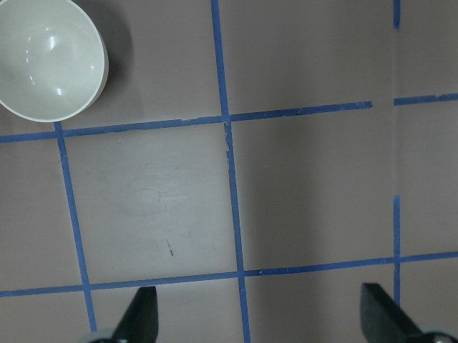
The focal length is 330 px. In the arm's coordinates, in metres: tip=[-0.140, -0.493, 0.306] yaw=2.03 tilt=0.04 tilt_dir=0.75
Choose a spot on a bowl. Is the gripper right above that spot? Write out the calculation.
Bowl: pixel (53, 51)
Where the gripper would land: (238, 178)
Error right in the image ≈ -0.249 m
Error up in the image ≈ 0.181 m
Image right, in the arm's axes = (cos(yaw), sin(yaw)) = (cos(2.03), sin(2.03)) = (-0.443, 0.896)
Image up, in the arm's axes = (-sin(yaw), cos(yaw)) = (-0.896, -0.443)
Move = error right × image right + error up × image up = -0.249 × (-0.443, 0.896) + 0.181 × (-0.896, -0.443) = (-0.052, -0.303) m
Target = tip + move = (-0.140, -0.493) + (-0.052, -0.303) = (-0.192, -0.796) m
Distance to move = √((-0.052)² + (-0.303)²) = 0.307 m
Lined up (within 0.02 m)? 0.307 ≥ 0.02, so no
